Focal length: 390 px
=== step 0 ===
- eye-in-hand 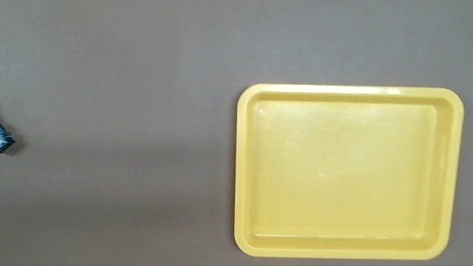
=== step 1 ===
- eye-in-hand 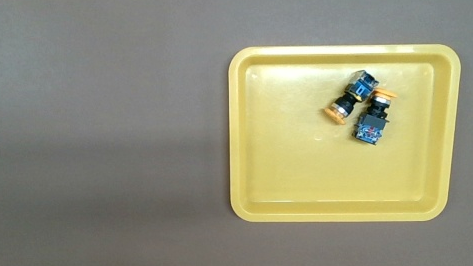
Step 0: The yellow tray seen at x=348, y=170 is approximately 336mm in width.
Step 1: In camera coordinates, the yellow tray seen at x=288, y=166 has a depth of 615mm.
